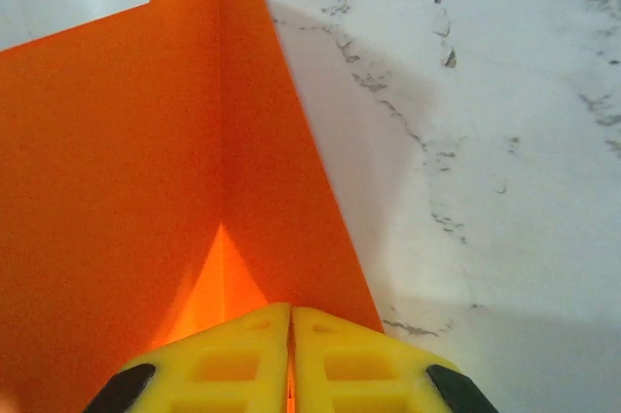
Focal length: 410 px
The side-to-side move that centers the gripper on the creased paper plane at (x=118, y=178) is 34 mm to the left.
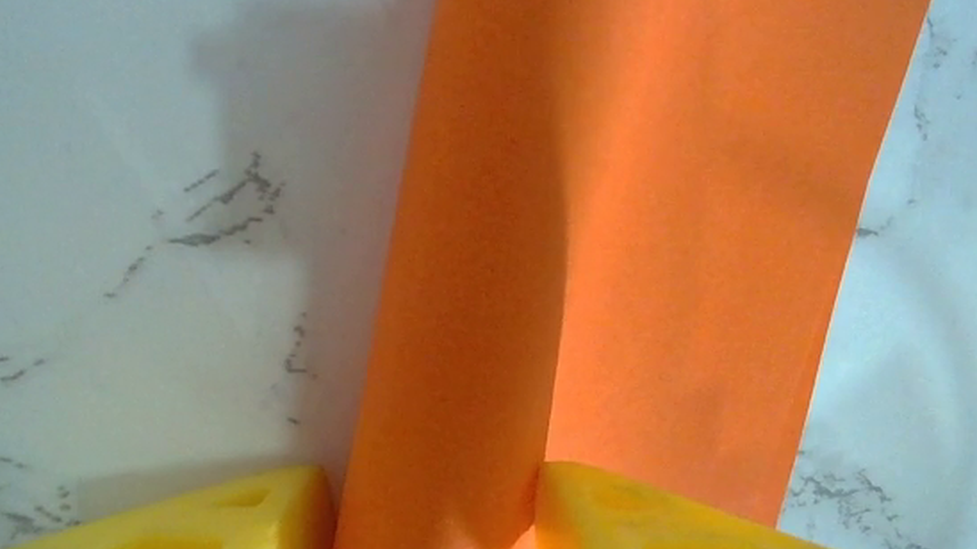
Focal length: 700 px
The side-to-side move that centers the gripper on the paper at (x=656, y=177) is 32 mm to the right.
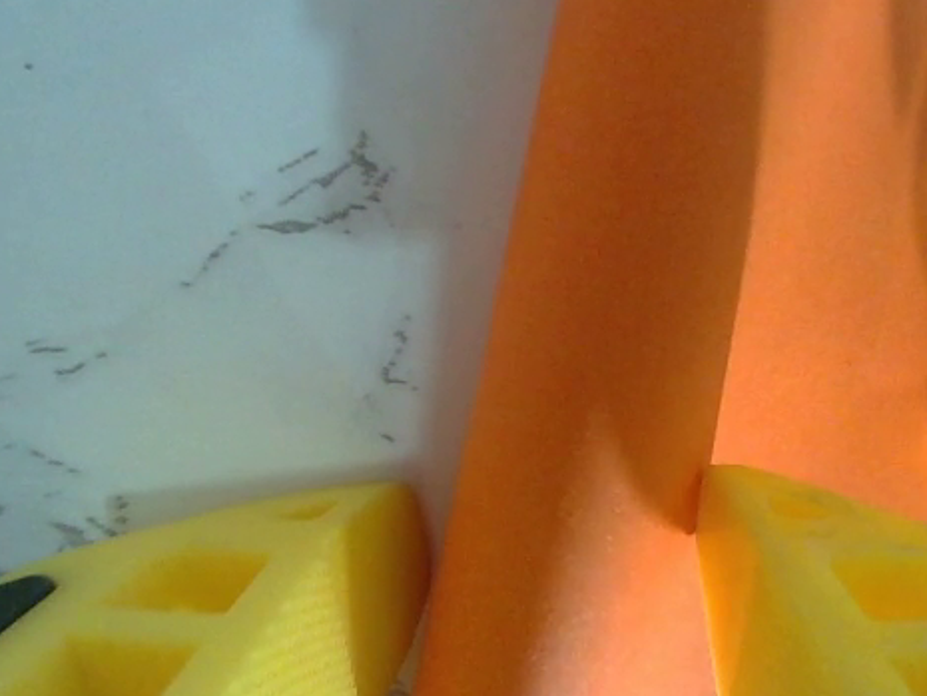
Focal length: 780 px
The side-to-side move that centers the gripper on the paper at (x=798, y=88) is 28 mm to the right.
